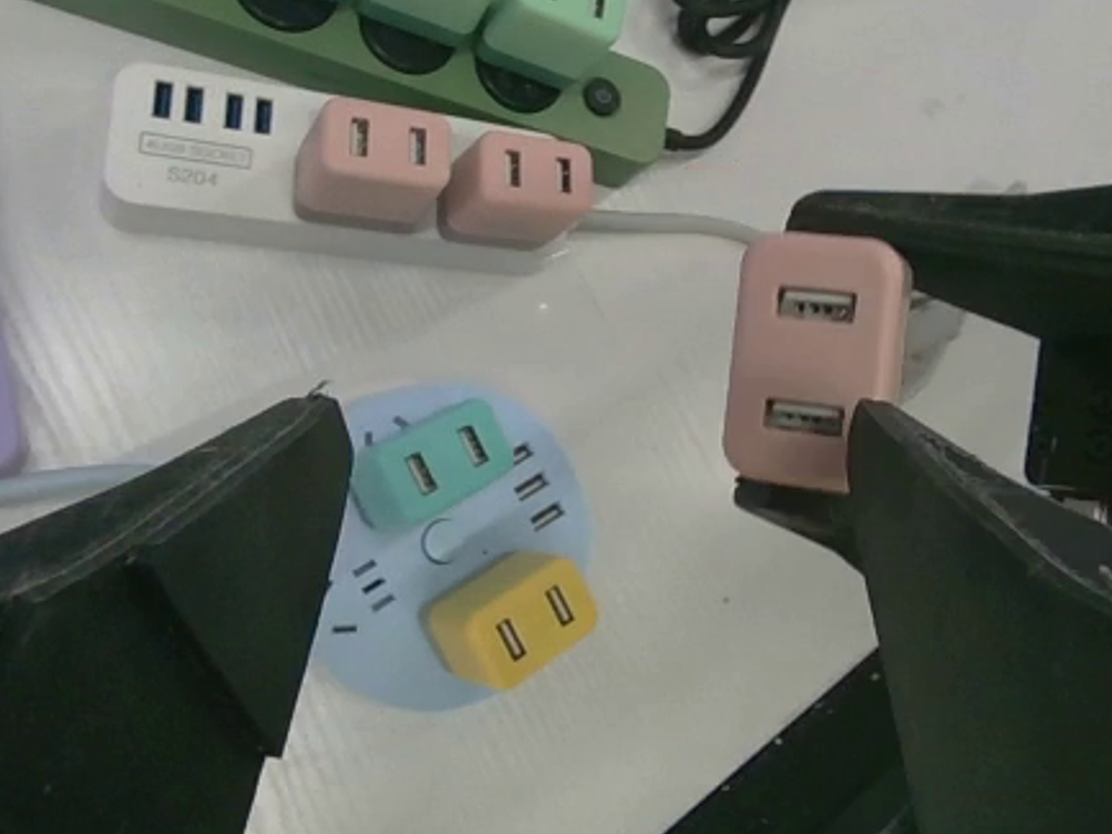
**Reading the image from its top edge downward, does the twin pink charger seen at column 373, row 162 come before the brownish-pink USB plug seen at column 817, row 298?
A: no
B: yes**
B: yes

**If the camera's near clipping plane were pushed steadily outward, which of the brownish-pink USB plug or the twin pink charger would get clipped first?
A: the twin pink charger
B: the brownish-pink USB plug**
B: the brownish-pink USB plug

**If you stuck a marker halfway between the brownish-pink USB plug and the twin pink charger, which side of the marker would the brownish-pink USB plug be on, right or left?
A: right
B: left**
A: right

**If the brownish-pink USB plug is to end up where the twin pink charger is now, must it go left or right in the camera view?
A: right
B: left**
B: left

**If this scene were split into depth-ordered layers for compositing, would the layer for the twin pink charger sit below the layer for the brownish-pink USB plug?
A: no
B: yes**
B: yes

